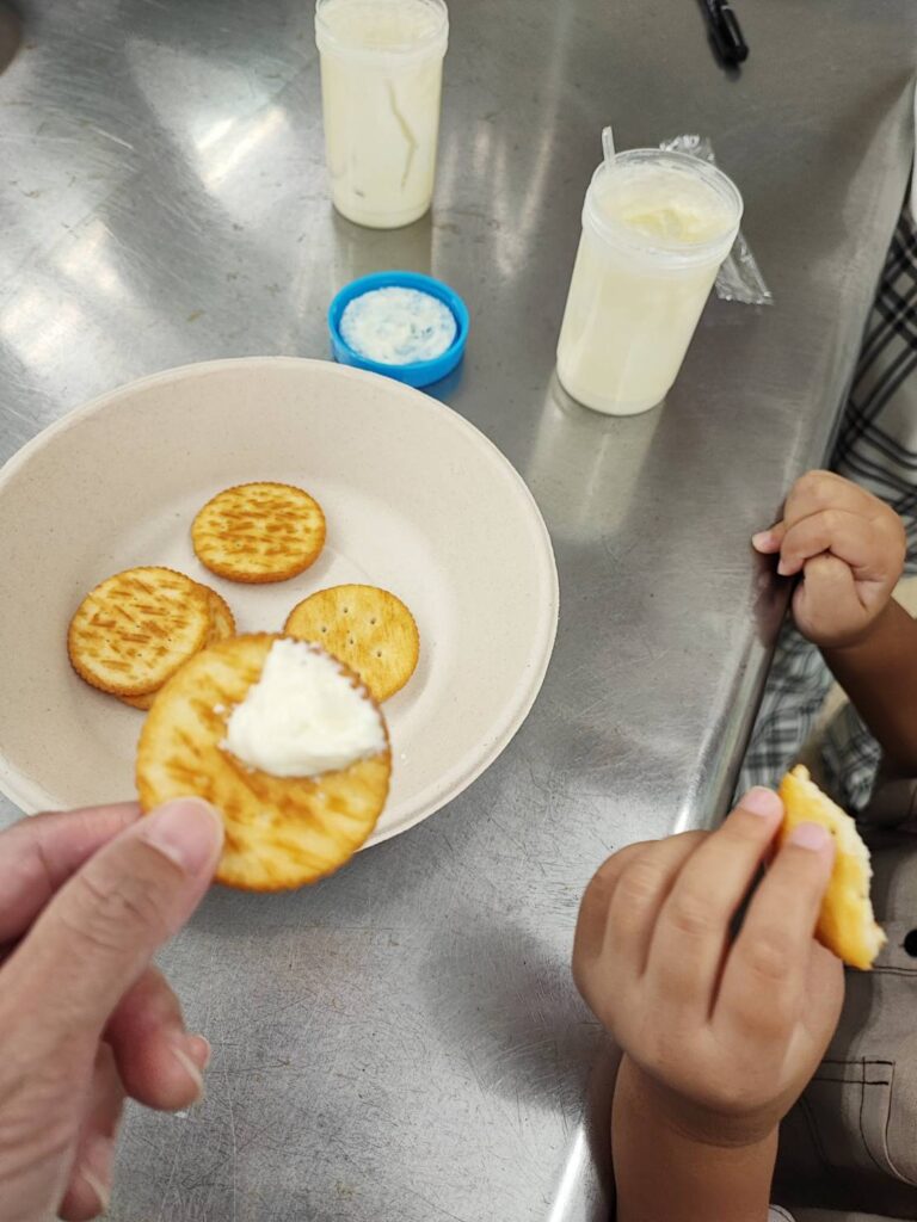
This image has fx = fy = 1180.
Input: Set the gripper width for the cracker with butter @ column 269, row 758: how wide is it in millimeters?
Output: around 50 millimetres
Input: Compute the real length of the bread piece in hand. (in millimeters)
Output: around 48 millimetres
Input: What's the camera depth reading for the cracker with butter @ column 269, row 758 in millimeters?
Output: around 234 millimetres
